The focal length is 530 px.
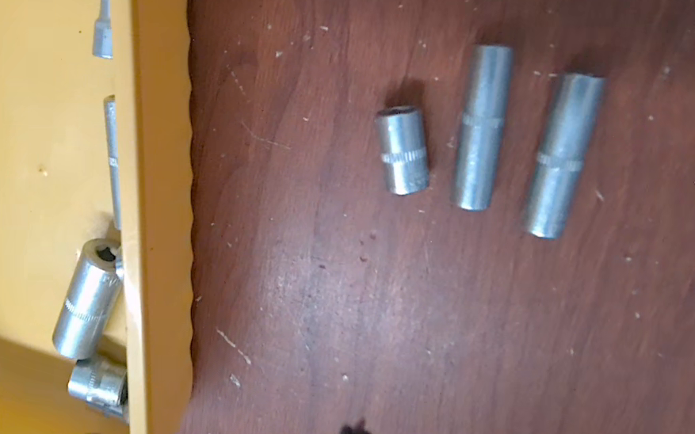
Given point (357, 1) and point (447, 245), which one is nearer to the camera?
point (357, 1)

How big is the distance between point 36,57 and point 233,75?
0.083m

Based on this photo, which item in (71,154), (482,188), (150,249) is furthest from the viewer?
(71,154)

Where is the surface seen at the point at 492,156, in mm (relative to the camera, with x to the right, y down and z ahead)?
(41, -18, 170)

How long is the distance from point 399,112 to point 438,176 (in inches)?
1.04

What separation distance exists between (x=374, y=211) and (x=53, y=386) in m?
0.171

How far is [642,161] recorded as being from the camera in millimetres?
173

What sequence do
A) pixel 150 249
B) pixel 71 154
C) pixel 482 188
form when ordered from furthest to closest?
1. pixel 71 154
2. pixel 482 188
3. pixel 150 249

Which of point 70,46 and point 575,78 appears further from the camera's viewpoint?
point 70,46

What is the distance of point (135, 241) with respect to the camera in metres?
0.134

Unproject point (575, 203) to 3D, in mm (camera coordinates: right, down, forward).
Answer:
(66, -5, 179)

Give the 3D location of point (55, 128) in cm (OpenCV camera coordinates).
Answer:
(-11.8, -3.3, 19.5)

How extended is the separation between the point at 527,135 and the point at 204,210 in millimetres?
113

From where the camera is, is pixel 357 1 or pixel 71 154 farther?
pixel 71 154

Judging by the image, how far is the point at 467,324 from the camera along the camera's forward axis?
0.198 meters

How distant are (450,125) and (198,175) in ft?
0.298

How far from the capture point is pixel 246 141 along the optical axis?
18.9cm

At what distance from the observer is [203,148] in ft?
0.631

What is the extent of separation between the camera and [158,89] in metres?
0.148

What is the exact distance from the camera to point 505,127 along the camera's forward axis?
0.175 m

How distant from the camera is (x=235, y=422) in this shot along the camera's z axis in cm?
23.0

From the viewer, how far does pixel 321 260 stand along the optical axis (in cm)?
19.9

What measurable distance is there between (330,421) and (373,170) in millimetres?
97
